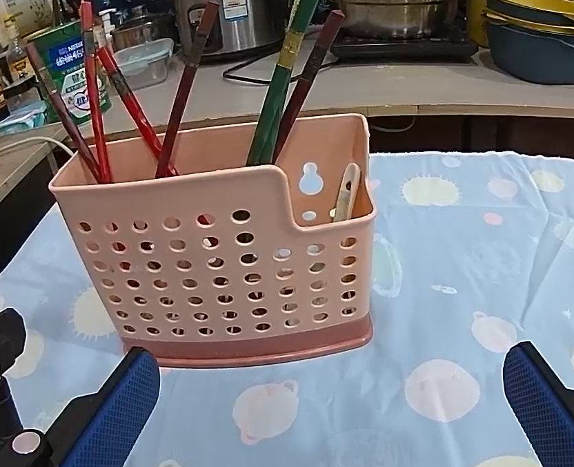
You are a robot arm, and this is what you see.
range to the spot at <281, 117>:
20.9 centimeters
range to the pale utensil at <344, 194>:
27.4 centimeters
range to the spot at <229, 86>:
72.3 centimeters
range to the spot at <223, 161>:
26.8 centimeters
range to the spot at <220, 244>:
23.0 centimeters
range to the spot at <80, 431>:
7.6 centimeters
